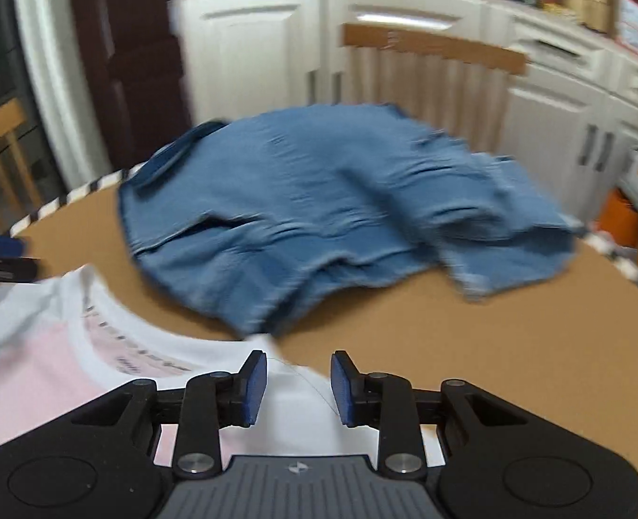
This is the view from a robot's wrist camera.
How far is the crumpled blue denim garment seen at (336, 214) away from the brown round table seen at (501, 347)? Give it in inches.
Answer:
6.1
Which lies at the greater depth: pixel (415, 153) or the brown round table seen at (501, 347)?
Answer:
pixel (415, 153)
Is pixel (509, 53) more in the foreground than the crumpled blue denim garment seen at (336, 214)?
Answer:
No
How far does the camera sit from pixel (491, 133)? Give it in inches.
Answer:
31.8
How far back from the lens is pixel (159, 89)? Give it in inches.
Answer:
59.5
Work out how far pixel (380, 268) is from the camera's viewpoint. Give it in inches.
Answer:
9.6
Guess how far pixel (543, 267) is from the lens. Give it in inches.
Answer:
9.9
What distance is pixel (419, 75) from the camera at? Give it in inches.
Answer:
30.8
